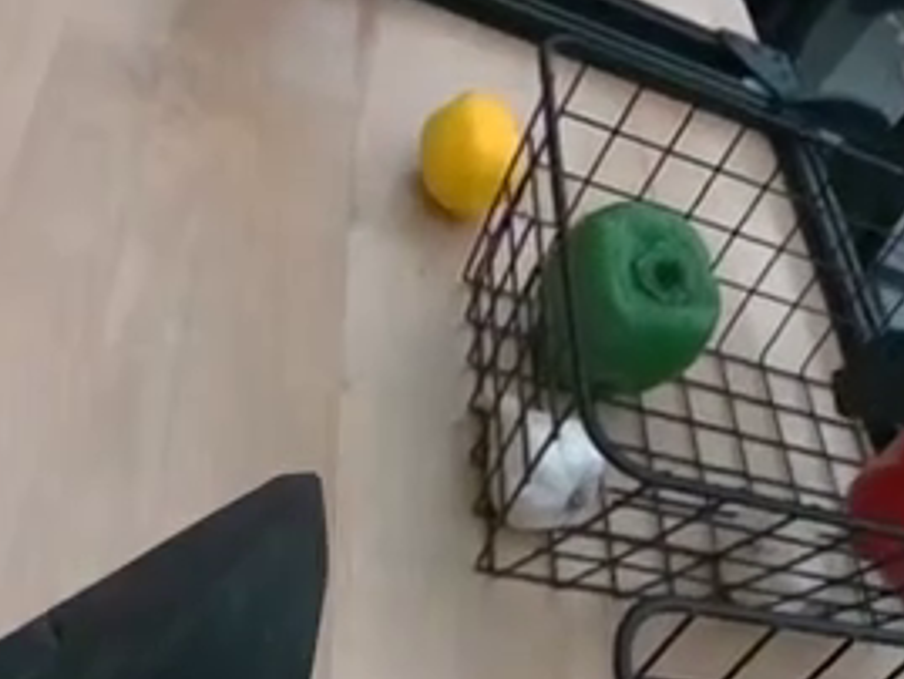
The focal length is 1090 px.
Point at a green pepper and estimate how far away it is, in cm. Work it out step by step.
Pixel: (633, 247)
Endpoints: (630, 203), (630, 391)
Apparent size = 391 − 203 = 188 px
True size ≈ 8.3 cm
Depth = focal length × true size / apparent size = 1090 × 8.3 / 188 = 48.1 cm
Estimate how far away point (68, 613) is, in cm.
7.4
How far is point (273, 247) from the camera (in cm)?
47.5
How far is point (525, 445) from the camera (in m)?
0.43
